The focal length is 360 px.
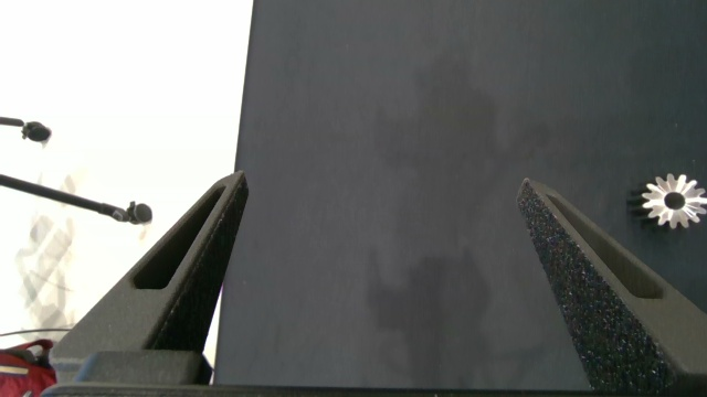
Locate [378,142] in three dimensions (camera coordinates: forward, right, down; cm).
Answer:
(43.6, 3.0, -6.7)

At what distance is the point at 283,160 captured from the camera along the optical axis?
18.16 inches

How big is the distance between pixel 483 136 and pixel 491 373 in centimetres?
25.6

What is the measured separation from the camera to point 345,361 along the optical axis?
1.338ft

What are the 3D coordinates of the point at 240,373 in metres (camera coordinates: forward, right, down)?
(0.433, -0.137, 0.214)

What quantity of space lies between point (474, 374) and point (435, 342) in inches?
1.95

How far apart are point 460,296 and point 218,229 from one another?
1.133ft

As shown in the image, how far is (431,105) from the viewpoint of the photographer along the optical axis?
0.43 meters

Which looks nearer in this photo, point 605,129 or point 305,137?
point 605,129

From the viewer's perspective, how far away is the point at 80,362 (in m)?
0.06

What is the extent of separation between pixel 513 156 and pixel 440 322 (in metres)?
0.20

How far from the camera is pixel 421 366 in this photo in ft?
1.27

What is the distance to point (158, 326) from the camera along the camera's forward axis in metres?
0.07

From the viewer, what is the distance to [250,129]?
1.574 feet

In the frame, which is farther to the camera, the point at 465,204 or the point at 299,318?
the point at 299,318

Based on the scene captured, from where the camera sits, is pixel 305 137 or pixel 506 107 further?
pixel 305 137

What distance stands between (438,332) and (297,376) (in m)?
0.17

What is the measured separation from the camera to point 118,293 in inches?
2.91

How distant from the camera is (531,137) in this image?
39.4 centimetres

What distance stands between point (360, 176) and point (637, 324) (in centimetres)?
37.0

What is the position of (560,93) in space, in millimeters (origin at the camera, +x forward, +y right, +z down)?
(394, 229, -116)
